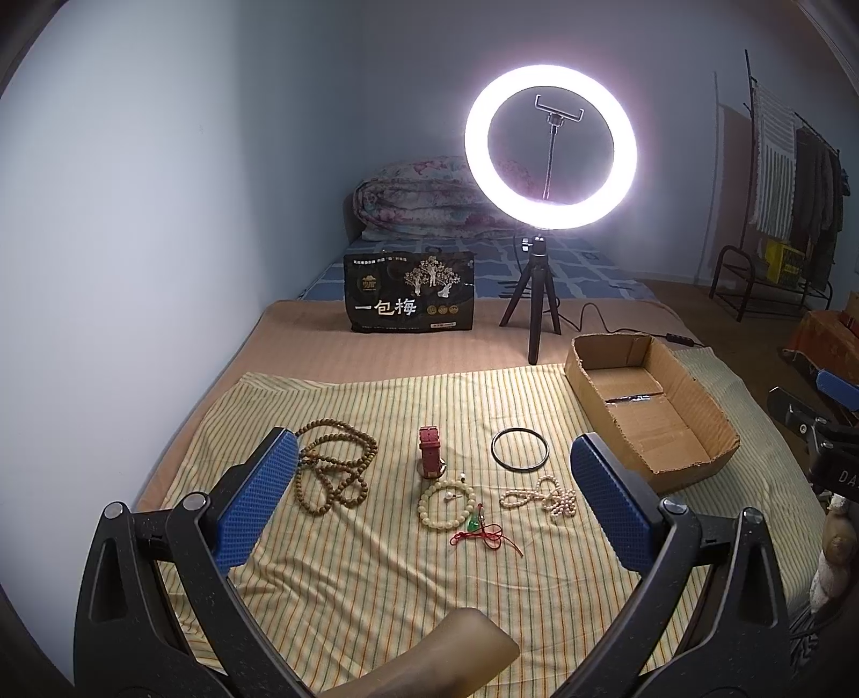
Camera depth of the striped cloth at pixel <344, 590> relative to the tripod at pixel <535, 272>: closer.
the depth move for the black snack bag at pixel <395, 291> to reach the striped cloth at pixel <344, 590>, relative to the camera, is closer
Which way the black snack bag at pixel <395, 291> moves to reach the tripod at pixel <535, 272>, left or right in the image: right.
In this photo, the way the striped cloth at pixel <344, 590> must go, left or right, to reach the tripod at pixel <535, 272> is right.
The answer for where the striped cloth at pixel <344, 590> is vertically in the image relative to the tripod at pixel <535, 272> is down.
